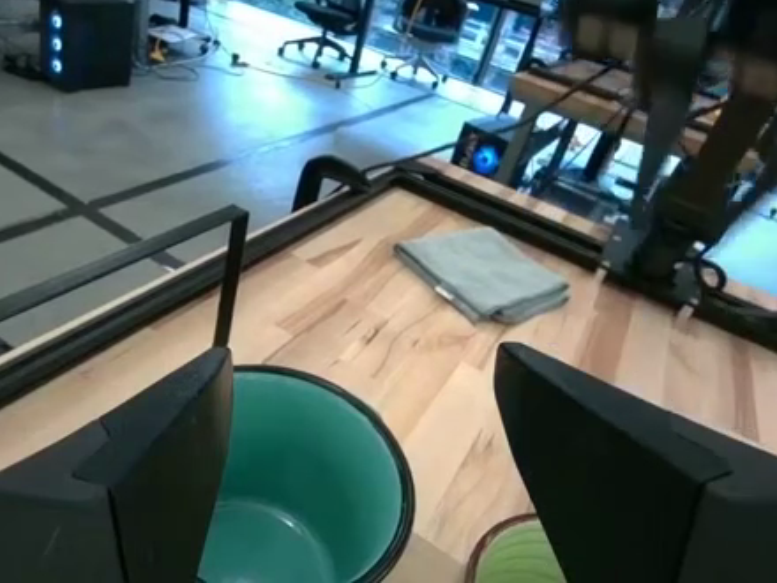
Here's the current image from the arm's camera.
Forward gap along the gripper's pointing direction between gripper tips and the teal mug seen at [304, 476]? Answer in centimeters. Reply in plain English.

Counting only the direction the gripper points, the teal mug seen at [304, 476] is ahead of the jaw tips by 13.2 cm.

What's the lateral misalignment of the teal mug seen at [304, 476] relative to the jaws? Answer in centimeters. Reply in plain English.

The TCP must translate sideways to align with the teal mug seen at [304, 476], by 1.3 cm to the left.

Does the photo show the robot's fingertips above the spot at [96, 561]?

Yes.

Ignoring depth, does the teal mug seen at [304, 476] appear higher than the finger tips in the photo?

No.

